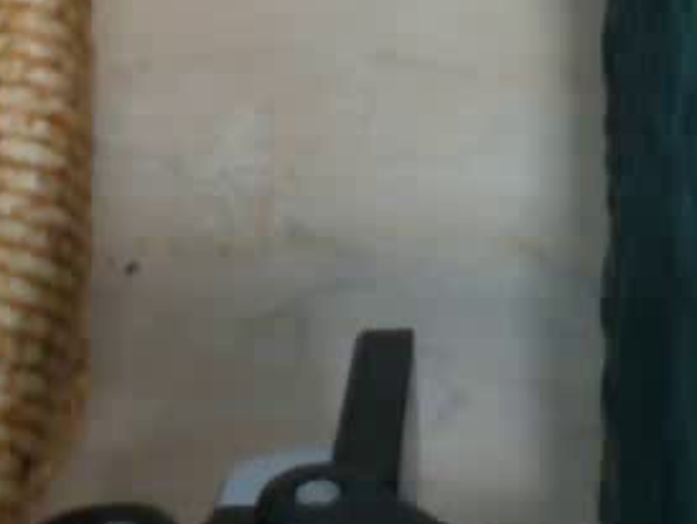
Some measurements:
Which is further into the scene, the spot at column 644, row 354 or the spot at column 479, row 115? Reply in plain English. Of the spot at column 644, row 354 and the spot at column 479, row 115, the one farther from the camera is the spot at column 479, row 115.
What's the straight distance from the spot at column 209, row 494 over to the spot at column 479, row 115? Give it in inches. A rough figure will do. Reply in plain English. The segment joining the spot at column 209, row 494 and the spot at column 479, row 115 has a length of 3 inches.
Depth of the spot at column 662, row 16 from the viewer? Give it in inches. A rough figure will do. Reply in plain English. The spot at column 662, row 16 is at a depth of 8 inches.
